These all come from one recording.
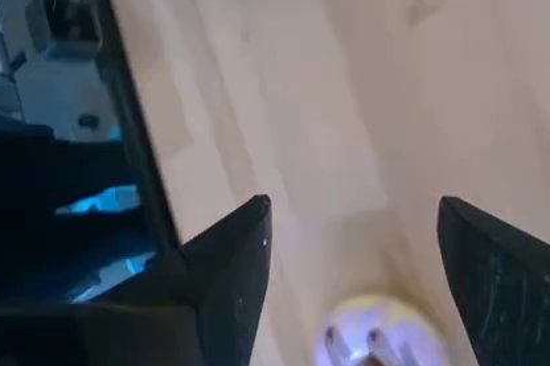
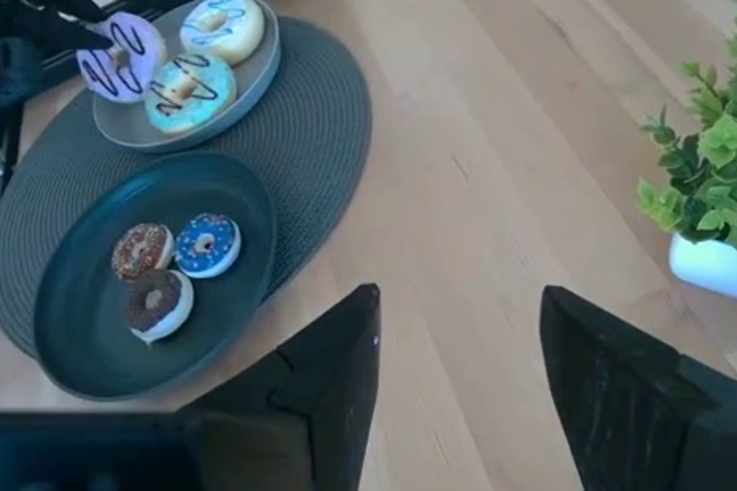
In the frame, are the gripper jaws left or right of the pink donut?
right

